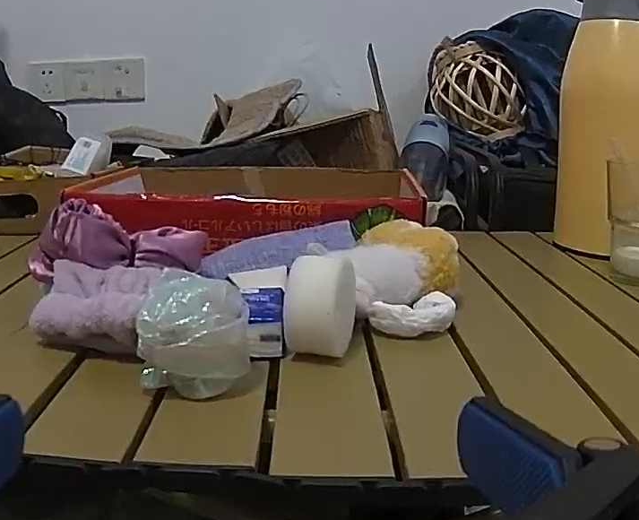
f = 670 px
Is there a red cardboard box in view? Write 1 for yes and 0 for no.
1

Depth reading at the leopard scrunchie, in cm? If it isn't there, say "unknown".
unknown

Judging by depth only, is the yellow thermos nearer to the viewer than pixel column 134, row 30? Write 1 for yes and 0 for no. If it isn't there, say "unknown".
1

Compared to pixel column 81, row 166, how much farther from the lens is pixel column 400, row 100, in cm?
57.8 centimeters

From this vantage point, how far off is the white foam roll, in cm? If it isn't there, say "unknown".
38.3 centimeters

